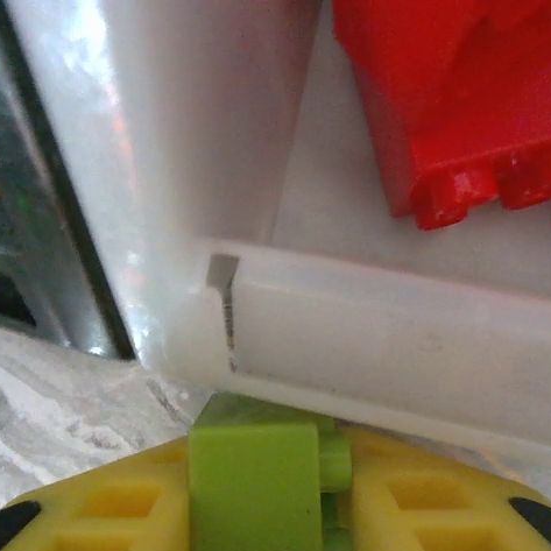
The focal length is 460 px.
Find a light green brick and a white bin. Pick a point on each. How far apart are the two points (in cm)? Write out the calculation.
Light green brick: pixel (251, 466), depth ≈ 6.8 cm
White bin: pixel (419, 350), depth ≈ 5.3 cm
Difference in the image plane ≈ 2.8 cm
Depth difference = 6.8 - 5.3 = 1.5 cm
Distance = √(difference in the image plane² + depth difference²) = √(2.8² + 1.5²) = 3.2 cm
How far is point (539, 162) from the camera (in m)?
0.07
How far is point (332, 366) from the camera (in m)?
0.06
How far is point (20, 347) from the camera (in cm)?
11.0
